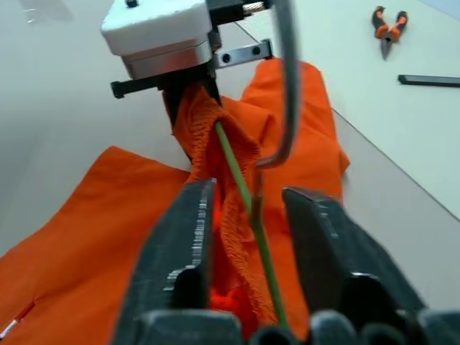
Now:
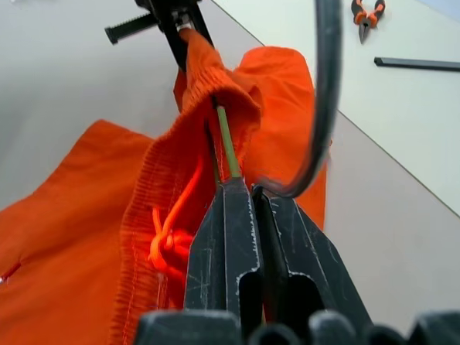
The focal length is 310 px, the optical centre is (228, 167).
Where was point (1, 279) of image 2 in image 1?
[15, 321]
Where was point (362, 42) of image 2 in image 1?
[385, 58]
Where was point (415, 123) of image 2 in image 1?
[443, 146]
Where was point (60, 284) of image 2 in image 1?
[74, 327]
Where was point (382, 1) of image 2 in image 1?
[404, 13]
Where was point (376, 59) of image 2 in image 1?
[399, 76]
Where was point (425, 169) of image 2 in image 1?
[455, 198]
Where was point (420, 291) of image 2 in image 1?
hidden
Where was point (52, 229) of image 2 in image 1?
[67, 265]
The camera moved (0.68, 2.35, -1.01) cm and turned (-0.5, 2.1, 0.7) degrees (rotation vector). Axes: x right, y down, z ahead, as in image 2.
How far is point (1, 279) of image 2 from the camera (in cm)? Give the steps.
In image 1: (15, 321)
Lens distortion: too large to triangulate
Depth ≈ 19.5 cm
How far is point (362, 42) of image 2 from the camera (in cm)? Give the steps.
In image 1: (385, 58)
Lens distortion: small
With the camera's turn undone = (385, 58) rotated by (0.5, -2.1, -0.7) degrees = (370, 55)
Disparity in y = 55 - 42 = 13 px
Pixels from centre = 55 - 167 = -112 px
Depth = (focal length × move down - pixels from centre × move ahead) / disparity = (310 × 2.35 - (-112) × (-1.01)) / 13 = (728.5 - 113.12) / 13 = 615.38 / 13 = 47.3 cm
